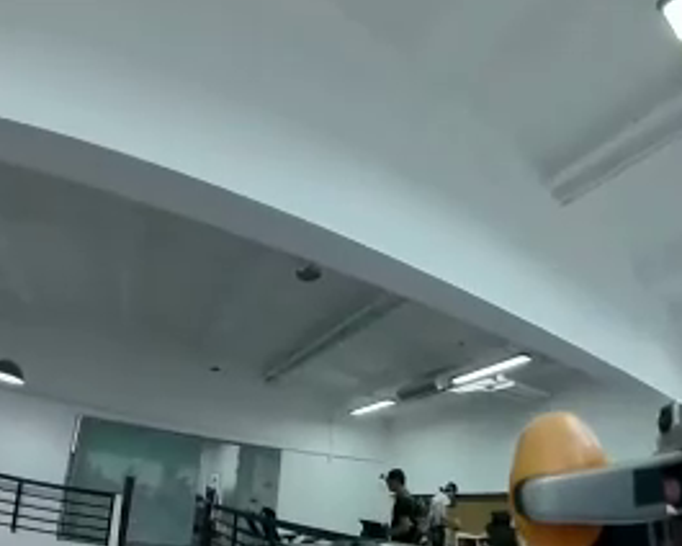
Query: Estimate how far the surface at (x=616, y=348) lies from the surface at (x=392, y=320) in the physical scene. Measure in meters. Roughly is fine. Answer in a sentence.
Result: A string stretched from the surface at (x=392, y=320) to the surface at (x=616, y=348) would measure 2.7 meters.
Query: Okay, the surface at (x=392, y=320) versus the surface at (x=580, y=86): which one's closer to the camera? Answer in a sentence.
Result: In this photo, of the surface at (x=392, y=320) and the surface at (x=580, y=86), the one closer to the camera is the surface at (x=580, y=86).
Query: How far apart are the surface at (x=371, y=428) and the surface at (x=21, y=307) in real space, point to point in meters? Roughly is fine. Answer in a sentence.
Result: The estimated distance from the surface at (x=21, y=307) to the surface at (x=371, y=428) is 6.0 meters.
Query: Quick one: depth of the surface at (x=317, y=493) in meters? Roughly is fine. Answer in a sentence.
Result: The picture puts the surface at (x=317, y=493) at a depth of 5.5 meters.
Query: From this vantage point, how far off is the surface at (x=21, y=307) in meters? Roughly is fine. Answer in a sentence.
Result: The camera is separated from the surface at (x=21, y=307) by 4.8 meters.
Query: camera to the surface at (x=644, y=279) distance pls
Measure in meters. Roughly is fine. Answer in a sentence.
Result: Seen from the camera, the surface at (x=644, y=279) lies at a depth of 3.5 meters.
